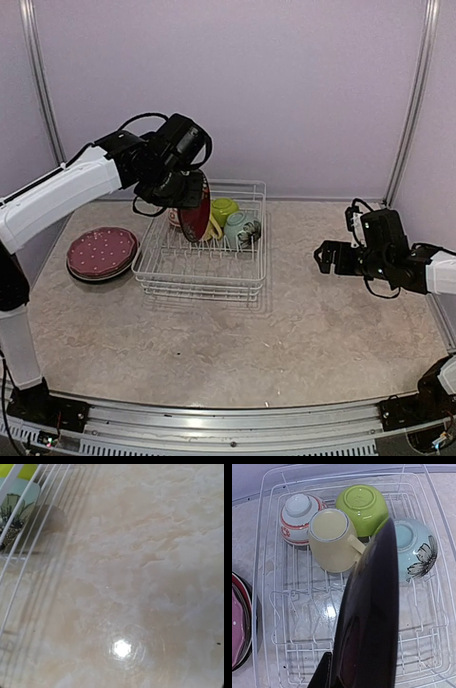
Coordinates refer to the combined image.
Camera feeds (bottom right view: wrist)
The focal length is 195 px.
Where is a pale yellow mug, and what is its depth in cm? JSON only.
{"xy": [333, 544], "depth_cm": 26.1}
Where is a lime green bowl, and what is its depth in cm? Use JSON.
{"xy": [362, 507], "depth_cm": 33.1}
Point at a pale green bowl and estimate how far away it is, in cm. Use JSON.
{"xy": [413, 548], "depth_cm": 28.2}
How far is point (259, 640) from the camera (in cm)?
33.4
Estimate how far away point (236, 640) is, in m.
0.286
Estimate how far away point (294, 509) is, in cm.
33.0
